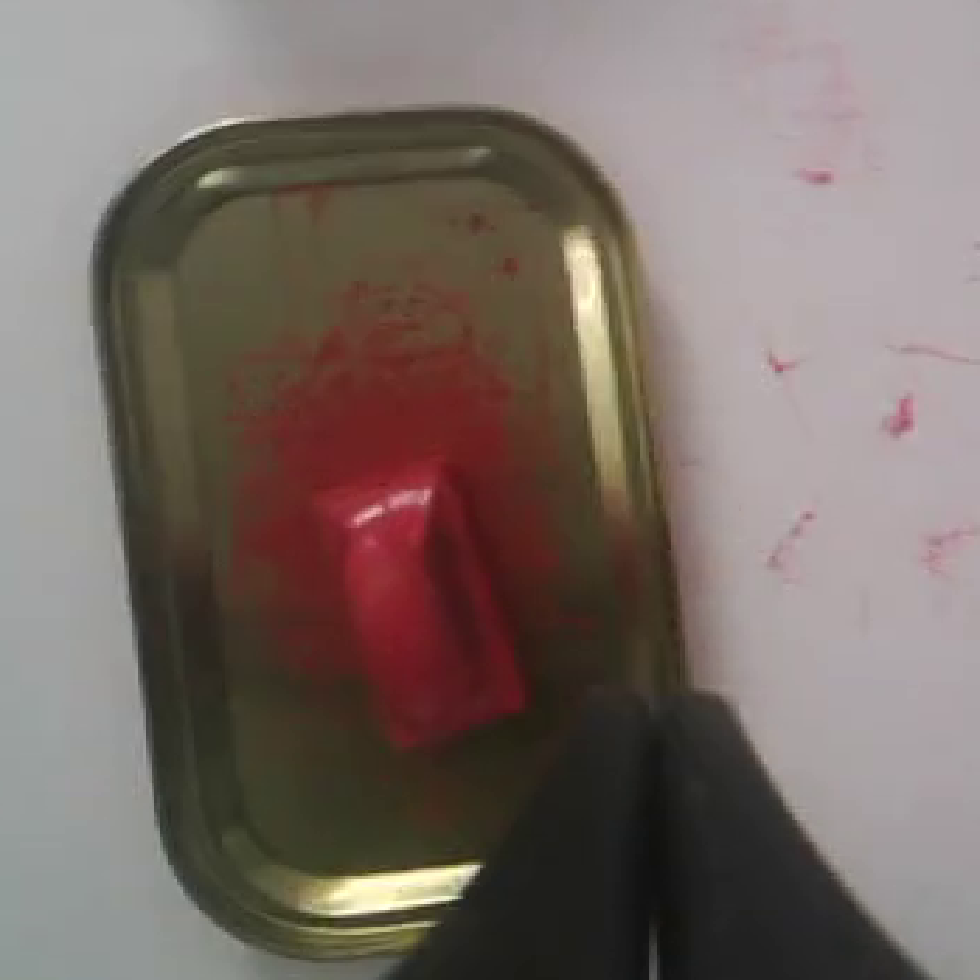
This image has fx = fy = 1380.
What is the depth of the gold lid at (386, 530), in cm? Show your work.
Physical size ≈ 8.8 cm
Endpoints: (127, 562), (663, 496)
Size in the image = √((663 - 127)² + (562 - 496)²) = 540 px
Distance from the camera = focal length · physical size / size in the image = 1380 · 8.8 / 540 = 22.5 cm
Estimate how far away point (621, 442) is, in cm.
23.4
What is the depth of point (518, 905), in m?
0.09
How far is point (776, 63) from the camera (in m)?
0.25
